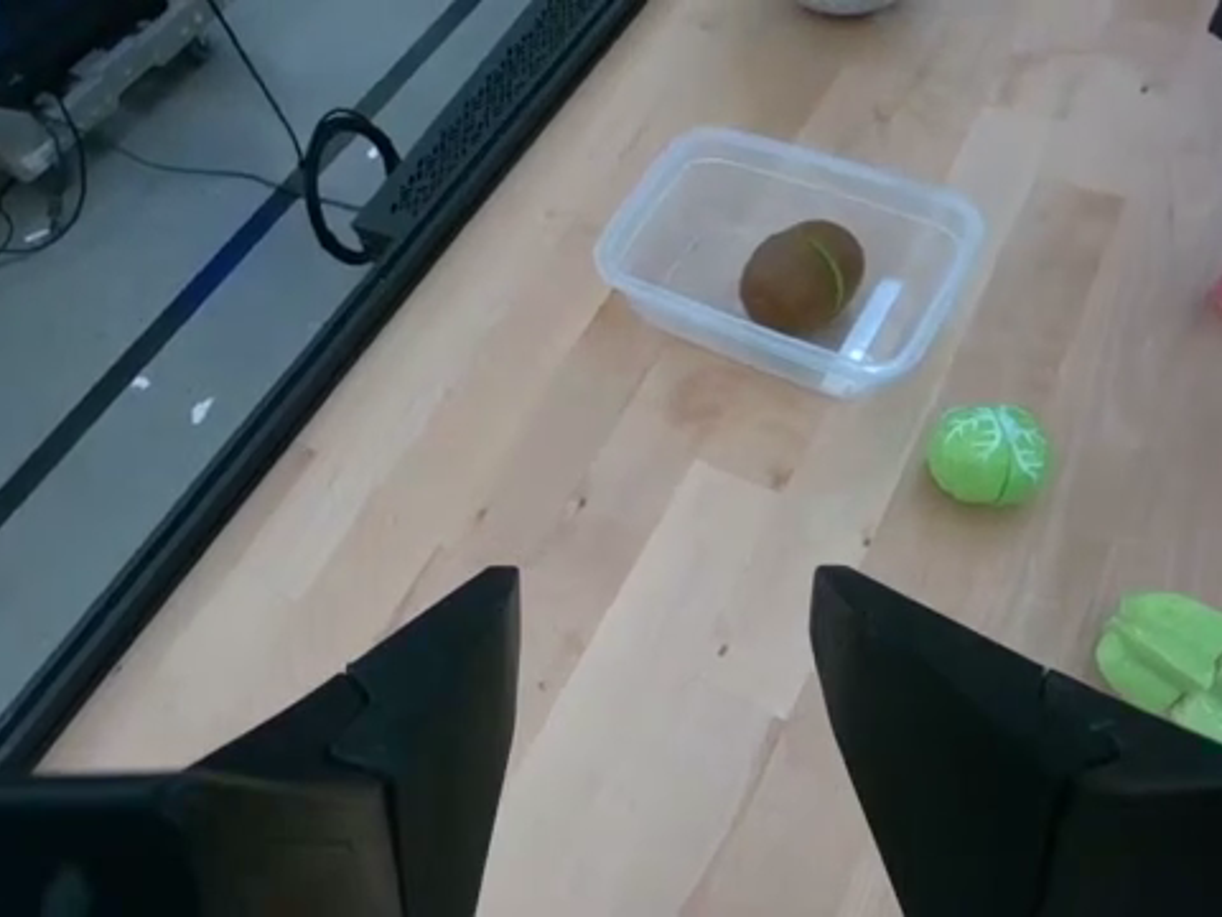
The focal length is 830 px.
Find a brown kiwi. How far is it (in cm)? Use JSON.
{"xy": [800, 273], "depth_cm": 40.3}
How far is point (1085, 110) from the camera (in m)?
0.490
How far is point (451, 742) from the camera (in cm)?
7.3
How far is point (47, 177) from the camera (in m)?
1.943
